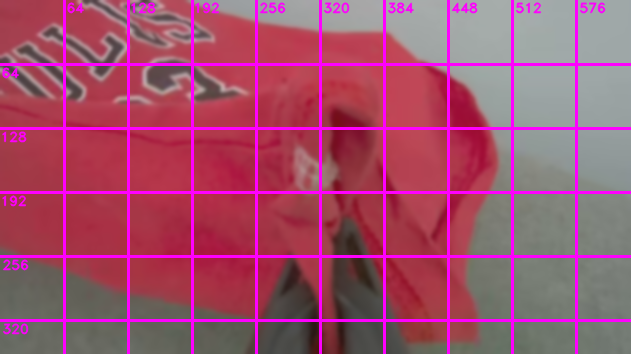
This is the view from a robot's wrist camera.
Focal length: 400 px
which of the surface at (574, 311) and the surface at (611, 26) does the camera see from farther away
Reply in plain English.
The surface at (611, 26), it's more distant.
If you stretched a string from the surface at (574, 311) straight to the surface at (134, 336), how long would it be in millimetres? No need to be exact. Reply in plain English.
Around 213mm.
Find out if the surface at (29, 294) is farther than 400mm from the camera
No
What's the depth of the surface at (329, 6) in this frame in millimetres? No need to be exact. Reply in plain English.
It's 348mm away.
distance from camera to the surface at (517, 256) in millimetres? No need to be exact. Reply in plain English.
The surface at (517, 256) sits about 217mm away.
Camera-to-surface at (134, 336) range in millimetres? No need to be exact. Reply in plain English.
Roughly 178mm from the viewpoint.
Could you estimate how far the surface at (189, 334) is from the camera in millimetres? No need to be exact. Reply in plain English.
I'd say 180mm.
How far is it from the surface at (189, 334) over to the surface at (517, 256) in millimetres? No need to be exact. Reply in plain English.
Estimated: 171mm.
